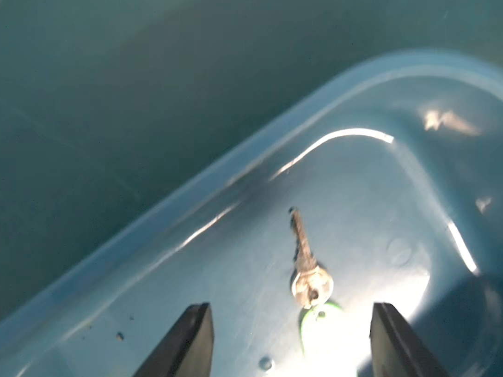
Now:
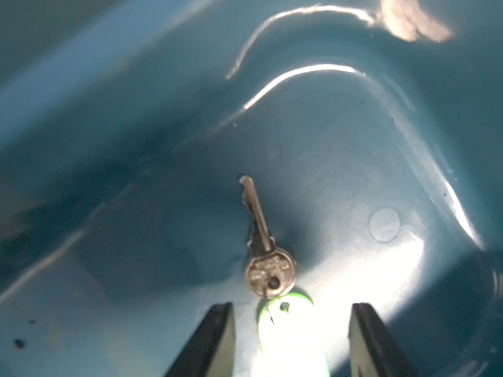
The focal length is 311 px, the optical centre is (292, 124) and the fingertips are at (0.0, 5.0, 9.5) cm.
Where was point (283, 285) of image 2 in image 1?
[321, 297]
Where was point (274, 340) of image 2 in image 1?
[313, 344]
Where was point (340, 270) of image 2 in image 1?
[365, 287]
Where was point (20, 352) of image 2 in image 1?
[121, 342]
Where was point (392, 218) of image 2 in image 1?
[405, 246]
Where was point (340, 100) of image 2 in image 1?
[366, 155]
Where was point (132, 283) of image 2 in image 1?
[207, 292]
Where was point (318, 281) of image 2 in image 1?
[348, 294]
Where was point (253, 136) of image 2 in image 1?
[300, 180]
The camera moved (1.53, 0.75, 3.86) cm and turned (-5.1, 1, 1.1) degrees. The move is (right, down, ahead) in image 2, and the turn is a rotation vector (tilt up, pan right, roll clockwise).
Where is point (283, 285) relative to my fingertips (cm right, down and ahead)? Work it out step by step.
Match in image 1: (321, 297)
Lens distortion: small
Without the rotation = (321, 297) rotated by (5.1, -1, -1.1) degrees = (317, 262)
Disparity in x = 317 - 283 = 34 px
Pixels from centre = 317 - 292 = 25 px
Depth = (focal length * move right - pixels from centre * move ahead) / disparity = (311 * 1.53 - 25 * 3.86) / 34 = (475.83 - 96.5) / 34 = 379.33 / 34 = 11.2 cm
Right of the camera ≈ -0.3 cm
Down from the camera ≈ 5.4 cm
From the fingertips = (right, down, depth) - fingertips = (-0.3, 5.4, 11.2) - (0.0, 5.0, 9.5) = (-0.3, 0.4, 1.7) cm
Is that point where the fingertips would close? maybe
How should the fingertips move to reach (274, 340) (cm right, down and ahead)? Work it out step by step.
Match in image 1: (313, 344)
Lens distortion: small
Without the rotation = (313, 344) rotated by (5.1, -1, -1.1) degrees = (310, 304)
Disparity in x = 310 - 274 = 36 px
Pixels from centre = 310 - 292 = 18 px
Depth = (focal length * move right - pixels from centre * move ahead) / disparity = (311 * 1.53 - 18 * 3.86) / 36 = (475.83 - 69.48) / 36 = 406.35 / 36 = 11.3 cm
Right of the camera ≈ -0.7 cm
Down from the camera ≈ 7.4 cm
From the fingertips = (right, down, depth) - fingertips = (-0.7, 7.4, 11.3) - (0.0, 5.0, 9.5) = (-0.7, 2.4, 1.8) cm
Is that point where the fingertips would close? no
